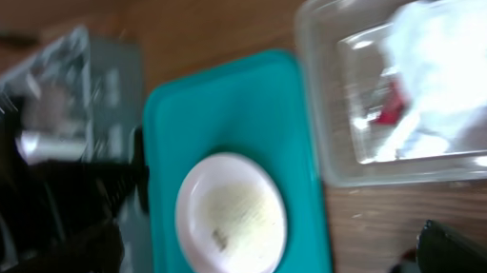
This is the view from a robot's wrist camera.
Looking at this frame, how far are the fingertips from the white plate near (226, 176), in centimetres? 37.2 cm
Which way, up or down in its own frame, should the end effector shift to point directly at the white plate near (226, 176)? down
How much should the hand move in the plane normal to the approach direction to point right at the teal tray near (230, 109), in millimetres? left by 61 mm; down by 106 mm
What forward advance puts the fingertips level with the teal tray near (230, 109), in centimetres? 36.1 cm
